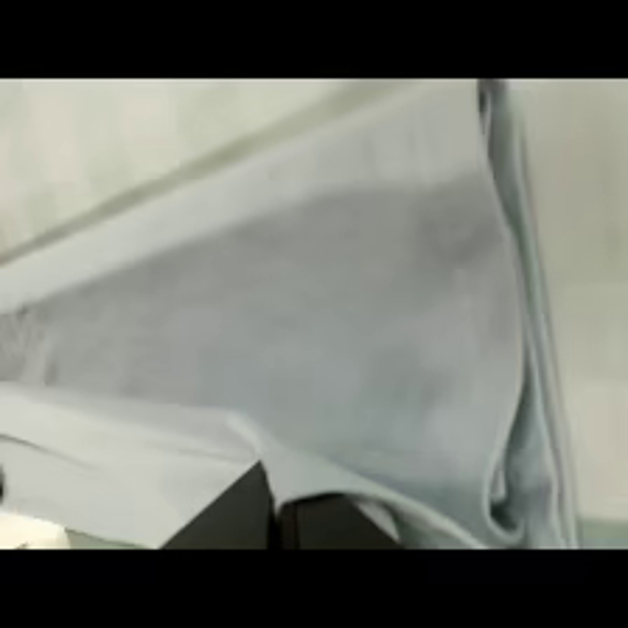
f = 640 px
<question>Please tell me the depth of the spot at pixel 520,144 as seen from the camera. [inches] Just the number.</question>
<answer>7.2</answer>
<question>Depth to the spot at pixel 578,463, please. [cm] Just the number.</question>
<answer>20.0</answer>
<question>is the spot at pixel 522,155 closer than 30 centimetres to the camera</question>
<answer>yes</answer>
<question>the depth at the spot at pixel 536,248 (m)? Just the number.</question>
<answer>0.190</answer>
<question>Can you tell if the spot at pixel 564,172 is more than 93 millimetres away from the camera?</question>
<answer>yes</answer>
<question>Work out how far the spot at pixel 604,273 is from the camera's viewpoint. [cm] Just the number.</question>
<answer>17.9</answer>
